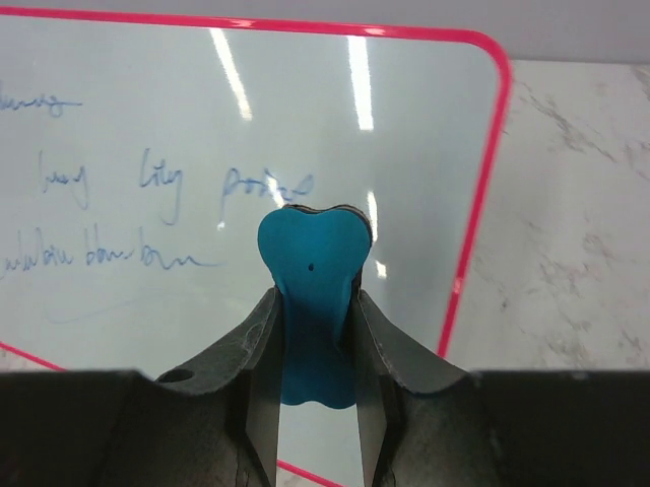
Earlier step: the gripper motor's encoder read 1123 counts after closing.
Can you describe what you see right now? My gripper is holding a blue, bone-shaped object above a whiteboard with a pinkish-red border and some blue handwriting, which rests on a marbled surface.
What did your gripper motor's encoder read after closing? 1123 counts
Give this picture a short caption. A gripper holds a blue object over a whiteboard with handwriting on it.
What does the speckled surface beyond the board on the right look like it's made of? Marble or a marble-look material
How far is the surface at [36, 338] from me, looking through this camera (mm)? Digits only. 359
